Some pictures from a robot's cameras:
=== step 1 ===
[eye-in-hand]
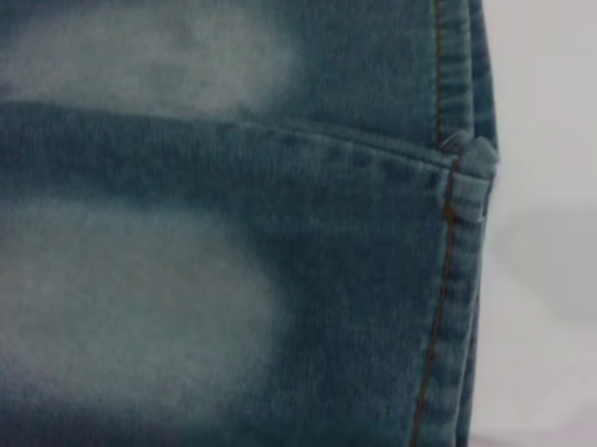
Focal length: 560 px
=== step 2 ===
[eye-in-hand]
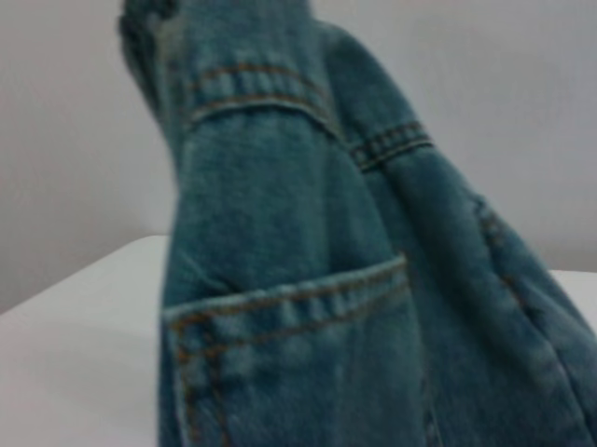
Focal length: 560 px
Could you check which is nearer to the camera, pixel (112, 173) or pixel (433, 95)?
Of pixel (112, 173) and pixel (433, 95), the shallower in depth is pixel (433, 95).
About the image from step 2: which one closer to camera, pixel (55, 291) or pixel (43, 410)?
Of pixel (55, 291) and pixel (43, 410), the lower depth value goes to pixel (43, 410).
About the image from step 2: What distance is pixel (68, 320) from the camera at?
The distance from the camera to pixel (68, 320) is 522 millimeters.
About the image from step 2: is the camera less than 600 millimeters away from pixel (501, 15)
Yes
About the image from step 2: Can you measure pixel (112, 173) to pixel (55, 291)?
Going straight from pixel (112, 173) to pixel (55, 291) covers 142 millimeters.
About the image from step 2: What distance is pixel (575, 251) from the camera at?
The distance between the lens and pixel (575, 251) is 384 millimeters.
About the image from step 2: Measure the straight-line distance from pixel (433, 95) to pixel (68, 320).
Taking depth into account, pixel (433, 95) and pixel (68, 320) are 379 millimeters apart.
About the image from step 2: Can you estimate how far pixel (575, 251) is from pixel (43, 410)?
The segment joining pixel (43, 410) and pixel (575, 251) has a length of 375 millimeters.
